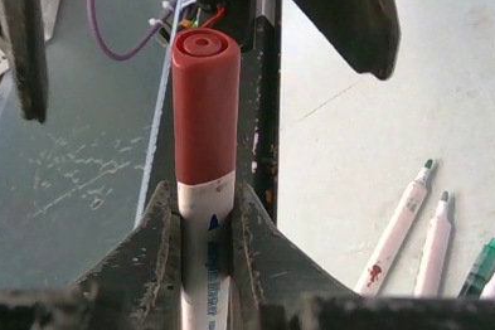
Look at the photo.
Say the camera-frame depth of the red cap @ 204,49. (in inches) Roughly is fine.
Approx. 4 in.
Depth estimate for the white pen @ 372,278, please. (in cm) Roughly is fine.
Approx. 33 cm.
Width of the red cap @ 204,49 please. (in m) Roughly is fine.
Approx. 0.01 m.
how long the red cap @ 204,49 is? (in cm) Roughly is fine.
Approx. 3 cm.
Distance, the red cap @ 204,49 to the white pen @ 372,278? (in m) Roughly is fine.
Approx. 0.28 m.
